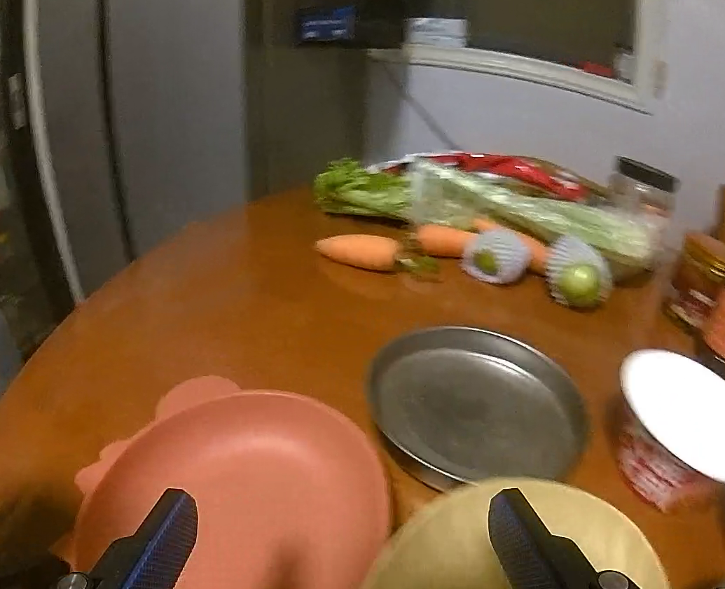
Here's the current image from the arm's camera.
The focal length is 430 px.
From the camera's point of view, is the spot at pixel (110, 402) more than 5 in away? Yes.
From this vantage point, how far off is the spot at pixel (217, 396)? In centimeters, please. Its depth is about 21.4 cm.
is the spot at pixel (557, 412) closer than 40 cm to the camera Yes.
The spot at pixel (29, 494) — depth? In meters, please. The depth is 0.171 m.
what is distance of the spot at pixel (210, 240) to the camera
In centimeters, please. Roughly 47.1 cm from the viewpoint.
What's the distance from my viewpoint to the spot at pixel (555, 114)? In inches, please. That's 47.2 in.
